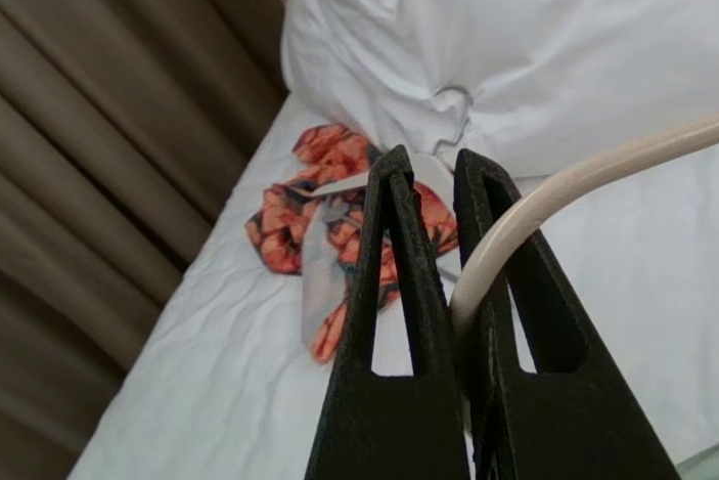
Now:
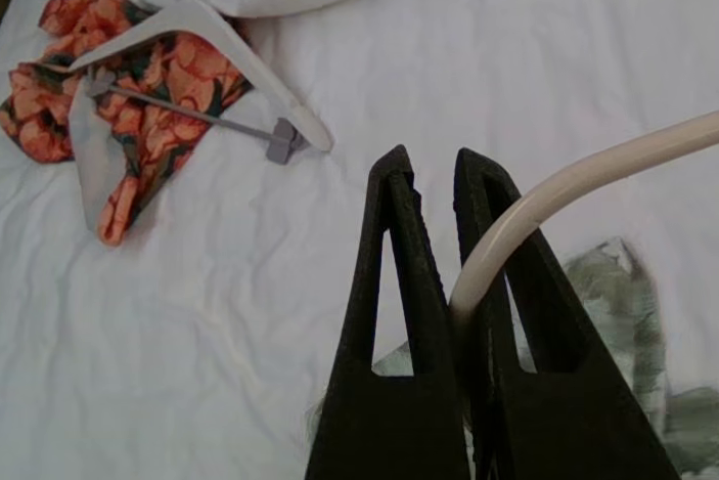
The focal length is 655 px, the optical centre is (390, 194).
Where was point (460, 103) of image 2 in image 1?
[673, 297]
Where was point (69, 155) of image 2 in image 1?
[297, 270]
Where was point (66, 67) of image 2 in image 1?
[310, 192]
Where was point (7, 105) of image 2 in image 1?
[257, 217]
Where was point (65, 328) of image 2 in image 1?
[267, 429]
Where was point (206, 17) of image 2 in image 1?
[438, 173]
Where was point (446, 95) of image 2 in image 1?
[659, 286]
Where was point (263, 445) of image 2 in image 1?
out of view
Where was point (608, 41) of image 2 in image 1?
out of view
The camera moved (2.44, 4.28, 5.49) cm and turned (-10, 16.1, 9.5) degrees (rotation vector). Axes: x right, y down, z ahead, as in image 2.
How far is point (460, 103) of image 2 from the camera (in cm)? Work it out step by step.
In image 1: (673, 297)
Lens distortion: small
With the camera's turn undone = (673, 297) rotated by (10, -16.1, -9.5) degrees = (475, 149)
Shift in y = 149 - 103 = 46 px
Pixels from centre = 149 - 194 = -45 px
Depth = (focal length * move down - pixels from centre * move ahead) / shift = (655 * 4.28 - (-45) * 5.49) / 46 = (2803.4 - (-247.05)) / 46 = 3050.45 / 46 = 66.3 cm
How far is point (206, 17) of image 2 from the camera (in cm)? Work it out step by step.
In image 1: (438, 173)
Lens distortion: small
With the camera's turn undone = (438, 173) rotated by (10, -16.1, -9.5) degrees = (237, 63)
Shift in y = 63 - 17 = 46 px
Pixels from centre = 63 - 194 = -131 px
Depth = (focal length * move down - pixels from centre * move ahead) / shift = (655 * 4.28 - (-131) * 5.49) / 46 = (2803.4 - (-719.19)) / 46 = 3522.59 / 46 = 76.6 cm
